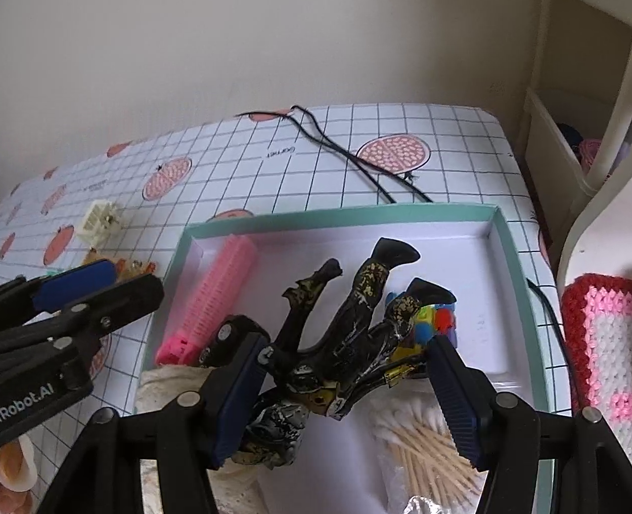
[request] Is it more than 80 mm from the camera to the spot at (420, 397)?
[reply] yes
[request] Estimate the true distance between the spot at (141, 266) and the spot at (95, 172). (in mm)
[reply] ~298 mm
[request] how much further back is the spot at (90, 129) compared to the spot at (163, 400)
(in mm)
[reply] ~282 mm
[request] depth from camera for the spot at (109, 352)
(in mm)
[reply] ~204 mm
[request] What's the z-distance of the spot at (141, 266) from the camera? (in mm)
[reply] ~249 mm
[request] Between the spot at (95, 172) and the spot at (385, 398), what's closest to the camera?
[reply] the spot at (385, 398)
